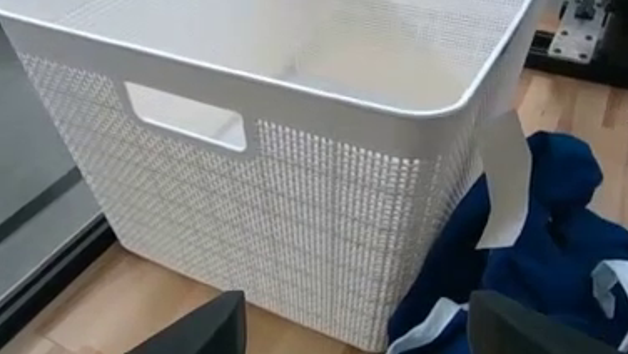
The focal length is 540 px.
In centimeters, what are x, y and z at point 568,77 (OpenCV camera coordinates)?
(31.6, -12.2, 67.9)

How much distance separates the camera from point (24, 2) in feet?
1.170

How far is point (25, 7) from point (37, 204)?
74.97 inches

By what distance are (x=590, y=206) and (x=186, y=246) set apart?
365mm

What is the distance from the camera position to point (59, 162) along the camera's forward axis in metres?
2.237

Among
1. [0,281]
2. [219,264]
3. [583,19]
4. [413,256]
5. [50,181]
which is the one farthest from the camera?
[50,181]

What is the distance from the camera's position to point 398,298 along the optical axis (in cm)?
33.0

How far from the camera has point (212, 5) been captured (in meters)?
0.522

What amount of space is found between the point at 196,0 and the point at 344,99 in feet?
1.032

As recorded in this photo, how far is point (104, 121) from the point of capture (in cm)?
34.6

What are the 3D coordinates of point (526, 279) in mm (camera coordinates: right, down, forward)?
(116, 56, 292)

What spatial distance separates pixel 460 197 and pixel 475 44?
26.1cm

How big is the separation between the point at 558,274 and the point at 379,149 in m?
0.133

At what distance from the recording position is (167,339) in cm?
7.9

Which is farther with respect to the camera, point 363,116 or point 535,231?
point 535,231

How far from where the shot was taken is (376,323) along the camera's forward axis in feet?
1.146

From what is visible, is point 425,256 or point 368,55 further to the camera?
point 368,55

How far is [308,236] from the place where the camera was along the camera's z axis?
322mm

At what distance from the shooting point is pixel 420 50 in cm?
60.2

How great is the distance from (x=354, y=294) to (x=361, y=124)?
5.32 inches

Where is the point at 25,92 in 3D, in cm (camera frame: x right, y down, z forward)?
(-141.1, -41.0, 265.9)

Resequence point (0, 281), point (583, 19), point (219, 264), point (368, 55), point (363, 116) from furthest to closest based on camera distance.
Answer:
1. point (0, 281)
2. point (583, 19)
3. point (368, 55)
4. point (219, 264)
5. point (363, 116)

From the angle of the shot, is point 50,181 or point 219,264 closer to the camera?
point 219,264
